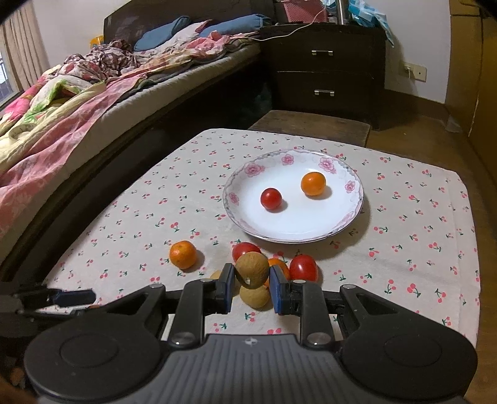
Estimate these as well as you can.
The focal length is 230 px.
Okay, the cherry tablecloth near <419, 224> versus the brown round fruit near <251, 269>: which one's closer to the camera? The brown round fruit
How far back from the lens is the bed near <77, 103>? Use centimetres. Around 36.1 centimeters
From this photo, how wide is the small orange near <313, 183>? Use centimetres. Around 3.6 centimeters
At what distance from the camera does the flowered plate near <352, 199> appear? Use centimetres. Around 28.1 centimeters
